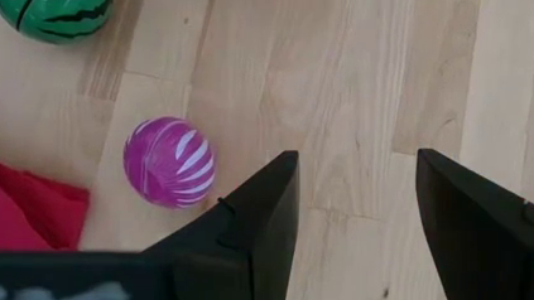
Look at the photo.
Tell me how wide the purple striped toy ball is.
4.9 centimetres

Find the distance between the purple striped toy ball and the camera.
22.2 centimetres

